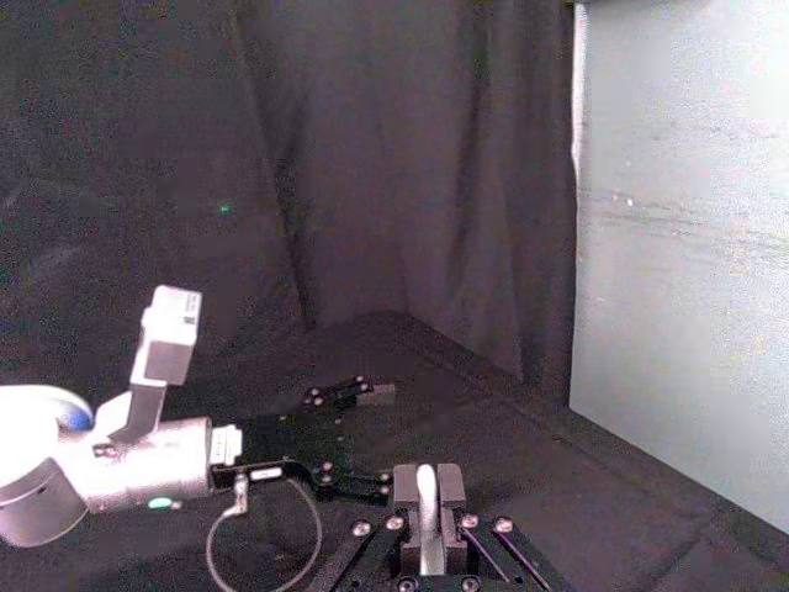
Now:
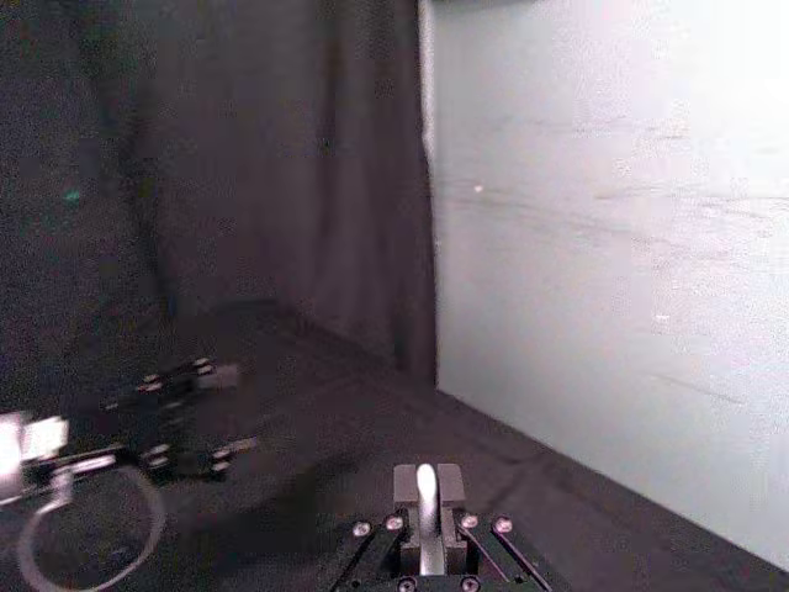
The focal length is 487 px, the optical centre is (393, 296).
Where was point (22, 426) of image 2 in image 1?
[211, 432]
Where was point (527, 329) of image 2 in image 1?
[681, 358]
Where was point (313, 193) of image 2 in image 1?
[451, 205]
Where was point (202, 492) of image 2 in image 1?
[352, 505]
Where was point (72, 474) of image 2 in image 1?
[248, 481]
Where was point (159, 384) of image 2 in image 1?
[321, 399]
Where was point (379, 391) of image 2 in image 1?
[524, 417]
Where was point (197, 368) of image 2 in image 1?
[356, 385]
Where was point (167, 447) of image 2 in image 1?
[331, 464]
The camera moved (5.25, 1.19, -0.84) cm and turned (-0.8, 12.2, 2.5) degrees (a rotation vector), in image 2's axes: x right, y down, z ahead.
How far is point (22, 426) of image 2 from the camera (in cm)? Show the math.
In image 1: (211, 432)
Lens distortion: small
Corrected for the turn = (211, 432) rotated by (0.8, -12.2, -2.5) degrees = (89, 450)
Parallax in x = 89 − 22 = 67 px
Pixels from centre = 89 − 393 = -304 px
Depth = (focal length × move right − pixels from centre × move ahead) ÷ parallax = (487 × 5.25 − (-304) × (-0.84)) ÷ 67 = (2556.75 − 255.36) ÷ 67 = 2301.39 ÷ 67 = 34.3 cm
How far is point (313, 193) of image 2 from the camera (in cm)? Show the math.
In image 1: (451, 205)
Lens distortion: small
Corrected for the turn = (451, 205) rotated by (0.8, -12.2, -2.5) degrees = (343, 198)
Parallax in x = 343 − 313 = 30 px
Pixels from centre = 343 − 393 = -50 px
Depth = (focal length × move right − pixels from centre × move ahead) ÷ parallax = (487 × 5.25 − (-50) × (-0.84)) ÷ 30 = (2556.75 − 42) ÷ 30 = 2514.75 ÷ 30 = 83.8 cm
